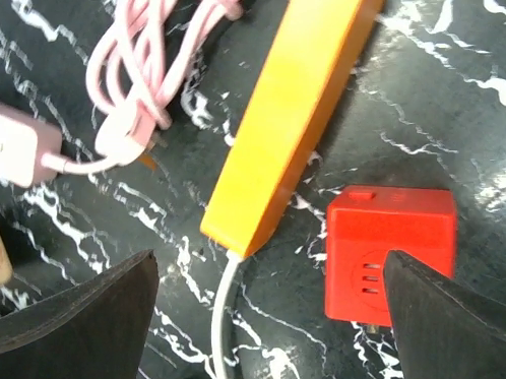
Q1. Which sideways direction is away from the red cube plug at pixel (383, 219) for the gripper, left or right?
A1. left

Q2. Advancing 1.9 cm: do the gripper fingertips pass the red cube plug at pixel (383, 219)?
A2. no

